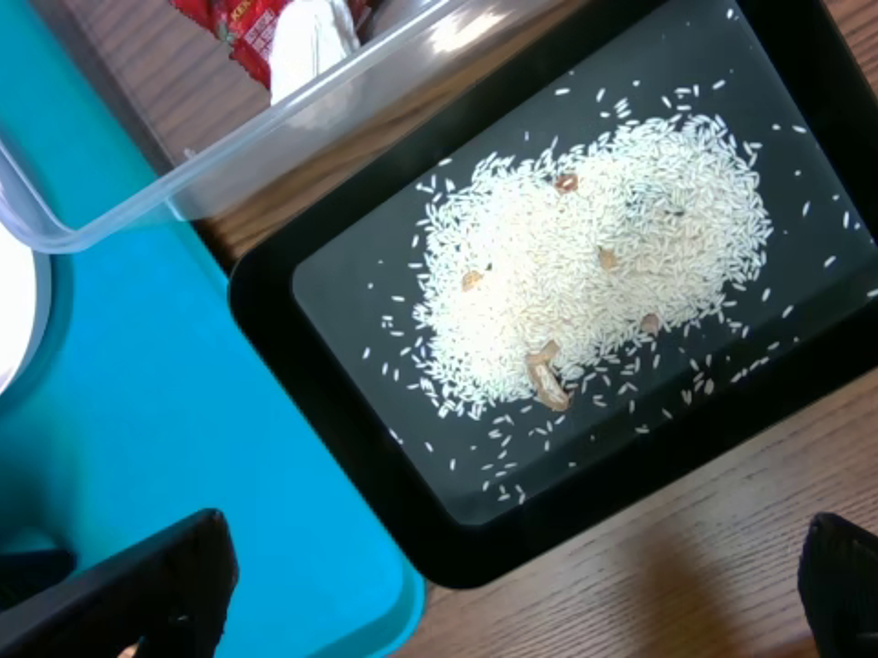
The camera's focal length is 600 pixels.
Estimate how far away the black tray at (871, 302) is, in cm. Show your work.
Actual span ≈ 27.7 cm
Edge pixels: (311, 421), (875, 104)
Span in the image = √((875 - 311)² + (421 - 104)²) = 647 px
Distance = focal length · actual span / span in the image = 600 · 27.7 / 647 = 25.7 cm
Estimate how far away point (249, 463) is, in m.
0.32
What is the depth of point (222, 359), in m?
0.31
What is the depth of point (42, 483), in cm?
33.4
